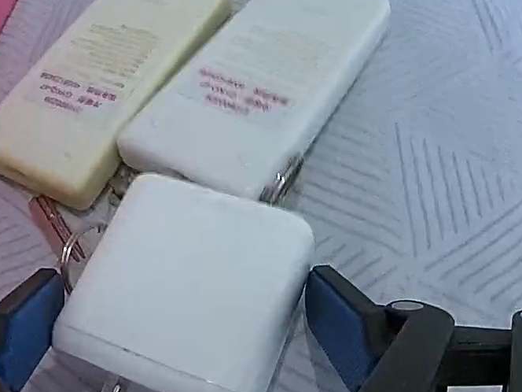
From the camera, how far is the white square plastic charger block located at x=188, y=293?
approx. 4.9 in
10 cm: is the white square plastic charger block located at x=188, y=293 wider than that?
no
